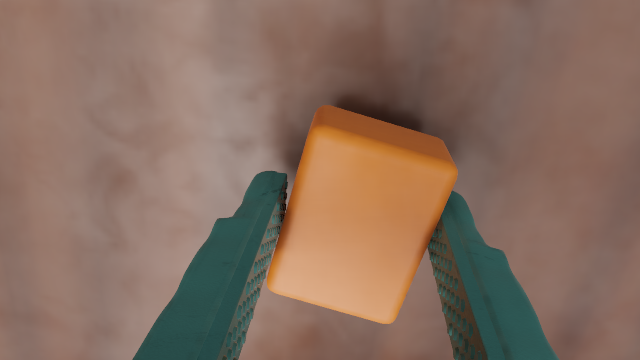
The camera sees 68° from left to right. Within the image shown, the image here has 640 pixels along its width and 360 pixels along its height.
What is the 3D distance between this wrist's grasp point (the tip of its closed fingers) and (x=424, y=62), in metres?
0.055

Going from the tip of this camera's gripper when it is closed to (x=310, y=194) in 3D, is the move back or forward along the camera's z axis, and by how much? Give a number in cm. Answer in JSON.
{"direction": "back", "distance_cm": 2.7}

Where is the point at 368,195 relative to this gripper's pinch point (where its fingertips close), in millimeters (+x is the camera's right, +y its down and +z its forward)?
(1, -3, -29)

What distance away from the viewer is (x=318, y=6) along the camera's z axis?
6.50 inches

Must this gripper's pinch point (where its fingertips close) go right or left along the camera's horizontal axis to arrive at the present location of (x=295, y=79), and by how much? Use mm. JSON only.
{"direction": "left", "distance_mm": 22}

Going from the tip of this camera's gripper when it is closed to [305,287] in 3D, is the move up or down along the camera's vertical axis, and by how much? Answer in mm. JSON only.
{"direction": "down", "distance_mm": 27}

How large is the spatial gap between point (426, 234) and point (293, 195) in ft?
0.136

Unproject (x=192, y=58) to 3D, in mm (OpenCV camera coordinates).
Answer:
(-47, -45, 176)

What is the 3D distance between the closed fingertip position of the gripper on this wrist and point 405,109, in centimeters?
4.0

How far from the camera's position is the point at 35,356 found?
0.239 metres

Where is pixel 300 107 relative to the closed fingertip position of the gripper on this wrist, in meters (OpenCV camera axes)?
(-0.020, -0.035, 0.012)

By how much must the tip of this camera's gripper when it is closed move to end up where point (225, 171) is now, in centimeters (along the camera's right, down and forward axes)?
(-5.1, -1.1, 2.4)

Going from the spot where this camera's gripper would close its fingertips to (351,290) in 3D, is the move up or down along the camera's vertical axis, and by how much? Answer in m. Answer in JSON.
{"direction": "down", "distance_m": 0.027}

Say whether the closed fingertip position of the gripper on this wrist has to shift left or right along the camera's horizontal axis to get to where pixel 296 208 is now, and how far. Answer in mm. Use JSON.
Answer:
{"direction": "left", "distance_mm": 20}

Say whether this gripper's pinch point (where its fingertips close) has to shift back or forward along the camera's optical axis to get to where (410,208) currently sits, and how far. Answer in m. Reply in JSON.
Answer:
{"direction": "back", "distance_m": 0.028}

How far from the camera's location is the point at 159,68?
178 mm

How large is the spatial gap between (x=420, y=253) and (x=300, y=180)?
0.043 m

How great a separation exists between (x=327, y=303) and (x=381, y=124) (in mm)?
60

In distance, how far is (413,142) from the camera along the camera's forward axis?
0.144 m

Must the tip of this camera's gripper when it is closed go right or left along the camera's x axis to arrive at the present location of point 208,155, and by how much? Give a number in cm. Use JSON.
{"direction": "left", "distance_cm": 5.7}
